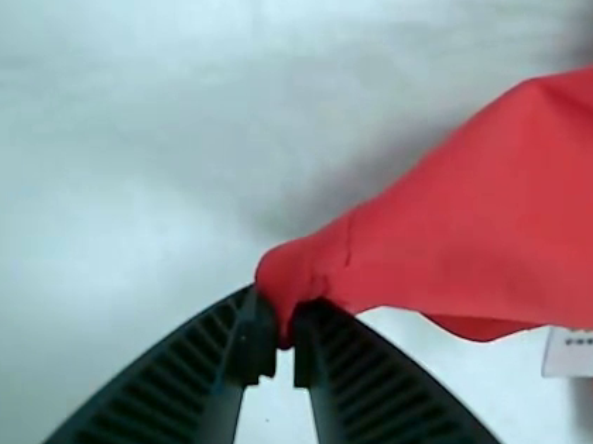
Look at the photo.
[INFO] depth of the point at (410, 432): 0.09 m.
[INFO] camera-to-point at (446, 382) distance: 0.19 m.
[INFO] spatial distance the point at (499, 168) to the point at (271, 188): 0.06 m.
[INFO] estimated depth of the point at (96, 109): 0.17 m.
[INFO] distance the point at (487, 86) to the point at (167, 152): 0.08 m.
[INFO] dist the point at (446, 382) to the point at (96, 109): 0.12 m.
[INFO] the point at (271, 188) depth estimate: 0.17 m.
